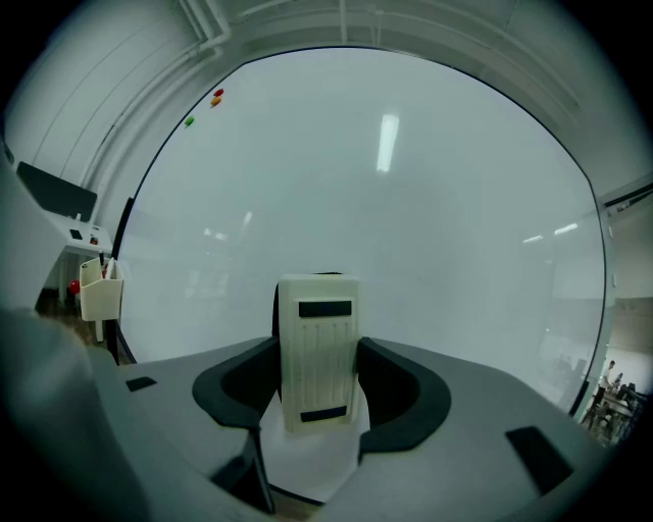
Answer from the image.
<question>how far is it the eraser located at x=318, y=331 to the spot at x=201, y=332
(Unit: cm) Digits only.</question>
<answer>14.7</answer>
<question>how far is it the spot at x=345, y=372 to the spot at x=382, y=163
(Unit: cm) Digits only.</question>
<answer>19.5</answer>
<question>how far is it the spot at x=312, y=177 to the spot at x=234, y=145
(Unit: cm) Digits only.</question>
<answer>14.0</answer>
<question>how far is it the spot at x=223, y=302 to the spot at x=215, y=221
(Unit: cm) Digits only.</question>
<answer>9.1</answer>
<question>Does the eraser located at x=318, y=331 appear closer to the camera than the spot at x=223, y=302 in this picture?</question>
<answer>yes</answer>
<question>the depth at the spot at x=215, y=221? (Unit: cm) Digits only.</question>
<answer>15.3</answer>
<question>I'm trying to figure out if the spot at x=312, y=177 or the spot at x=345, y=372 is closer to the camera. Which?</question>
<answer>spot at x=345, y=372</answer>
